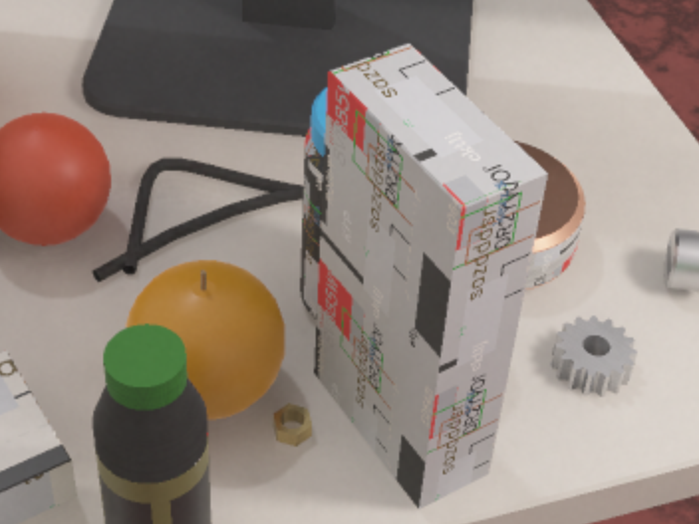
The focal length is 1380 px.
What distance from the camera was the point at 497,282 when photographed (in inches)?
20.42

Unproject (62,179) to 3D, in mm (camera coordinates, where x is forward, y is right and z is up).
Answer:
(660, -138, 39)

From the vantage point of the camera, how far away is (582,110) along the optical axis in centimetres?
80.0

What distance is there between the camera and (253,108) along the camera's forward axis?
2.534 feet

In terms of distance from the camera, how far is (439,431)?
22.37 inches

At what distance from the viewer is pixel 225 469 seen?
2.011 ft

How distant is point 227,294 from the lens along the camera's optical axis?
597 millimetres

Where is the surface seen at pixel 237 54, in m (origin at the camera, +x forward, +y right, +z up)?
(0.806, -0.066, 0.122)

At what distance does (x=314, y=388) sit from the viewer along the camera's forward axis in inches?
25.49

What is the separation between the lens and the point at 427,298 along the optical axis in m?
0.52

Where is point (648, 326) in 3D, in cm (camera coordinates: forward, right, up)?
(68.5, 14.6, -3.1)

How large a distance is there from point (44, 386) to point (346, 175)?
19.3cm

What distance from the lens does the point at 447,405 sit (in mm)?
558
